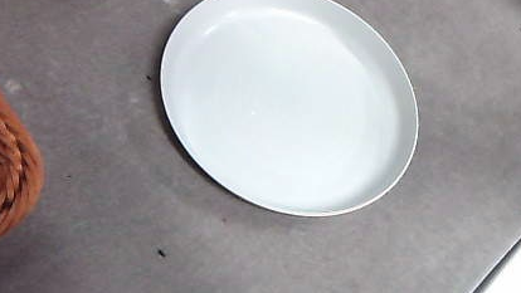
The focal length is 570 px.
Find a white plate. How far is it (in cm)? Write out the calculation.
Position in the image: (288, 97)
Endpoints: (168, 40), (409, 160)
Span in the image = √((409 - 168)² + (160 - 40)²) = 269 px
Real span ≈ 18.8 cm
Depth = focal length × real span / span in the image = 570 × 18.8 / 269 = 39.8 cm
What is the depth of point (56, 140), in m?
0.35
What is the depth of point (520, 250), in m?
0.44
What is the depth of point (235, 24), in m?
0.42
